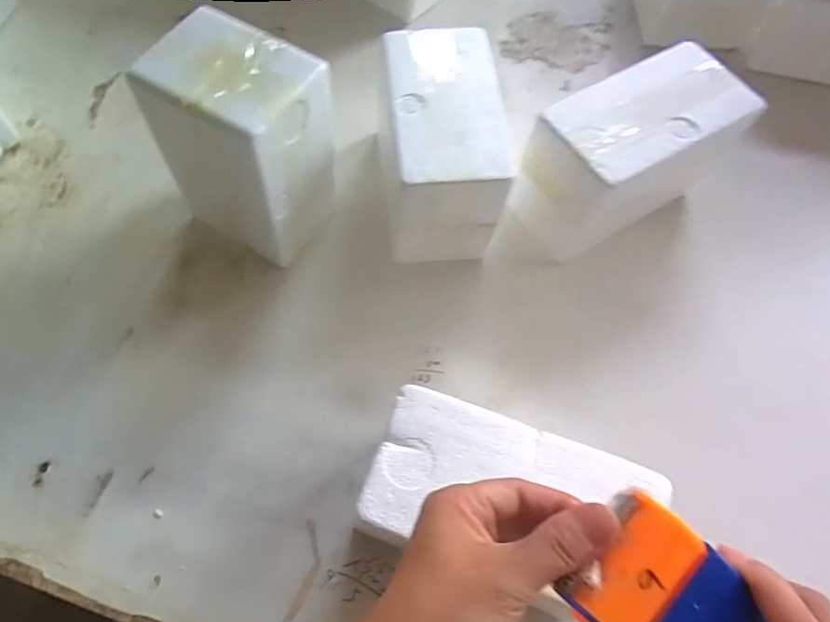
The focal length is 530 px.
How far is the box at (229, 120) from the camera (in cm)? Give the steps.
Edge pixels: (229, 15), (231, 239)
Physical span ≈ 23.7 cm
Span in the image = √((231 − 229)² + (239 − 15)²) = 224 px
Depth = focal length × physical span / span in the image = 530 × 23.7 / 224 = 56.1 cm
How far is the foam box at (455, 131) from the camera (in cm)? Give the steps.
Edge pixels: (433, 27), (457, 260)
Physical span ≈ 26.7 cm
Span in the image = √((457 − 433)² + (260 − 27)²) = 234 px
Depth = focal length × physical span / span in the image = 530 × 26.7 / 234 = 60.5 cm
